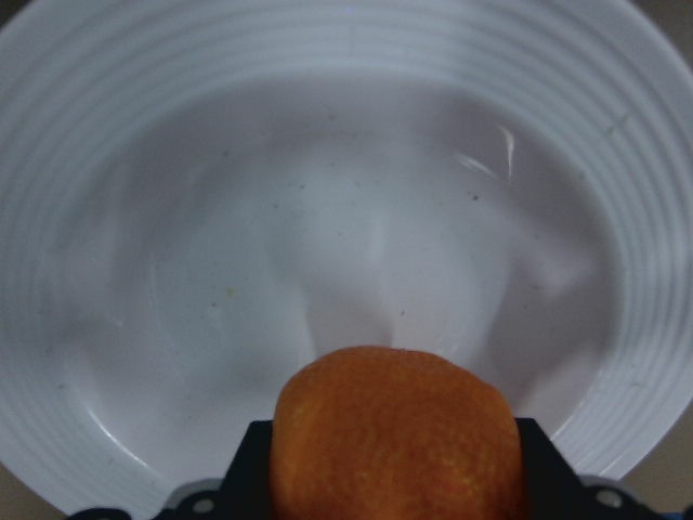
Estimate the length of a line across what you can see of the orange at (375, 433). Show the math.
Real span ≈ 6.0 cm
Opposite edges: (273, 433), (518, 433)
Span in the image = 518 - 273 = 245 px
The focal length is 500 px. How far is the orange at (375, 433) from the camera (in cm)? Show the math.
Depth = focal length × real span / span in the image = 500 × 6.0 / 245 = 12.2 cm
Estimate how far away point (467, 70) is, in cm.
13.6
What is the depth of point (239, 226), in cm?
15.0
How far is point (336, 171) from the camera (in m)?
0.147
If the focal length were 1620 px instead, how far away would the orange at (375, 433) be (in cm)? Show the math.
Depth = focal length × real span / span in the image = 1620 × 6.0 / 245 = 39.7 cm
